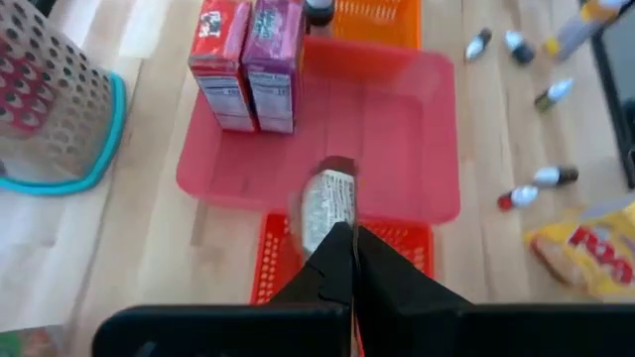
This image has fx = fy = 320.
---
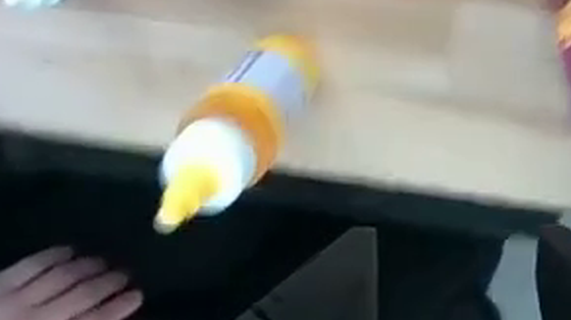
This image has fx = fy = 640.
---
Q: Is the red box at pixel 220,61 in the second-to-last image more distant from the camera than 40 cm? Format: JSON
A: {"answer": false}
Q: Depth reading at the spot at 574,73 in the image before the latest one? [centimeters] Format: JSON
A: {"answer_cm": 42.6}
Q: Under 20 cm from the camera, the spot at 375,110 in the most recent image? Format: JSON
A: {"answer": false}
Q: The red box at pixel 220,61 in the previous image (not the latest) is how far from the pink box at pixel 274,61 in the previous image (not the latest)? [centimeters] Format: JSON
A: {"answer_cm": 4.2}
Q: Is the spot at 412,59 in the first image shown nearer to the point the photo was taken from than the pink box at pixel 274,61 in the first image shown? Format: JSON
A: {"answer": false}
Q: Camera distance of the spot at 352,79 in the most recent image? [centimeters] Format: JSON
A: {"answer_cm": 29.1}
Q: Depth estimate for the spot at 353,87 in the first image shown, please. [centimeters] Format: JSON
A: {"answer_cm": 39.4}
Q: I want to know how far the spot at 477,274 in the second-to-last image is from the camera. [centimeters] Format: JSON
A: {"answer_cm": 33.5}
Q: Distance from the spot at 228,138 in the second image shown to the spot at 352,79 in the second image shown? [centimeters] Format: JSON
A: {"answer_cm": 9.2}
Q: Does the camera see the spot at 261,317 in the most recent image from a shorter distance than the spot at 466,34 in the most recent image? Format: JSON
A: {"answer": true}
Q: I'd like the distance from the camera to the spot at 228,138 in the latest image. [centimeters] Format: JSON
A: {"answer_cm": 21.8}
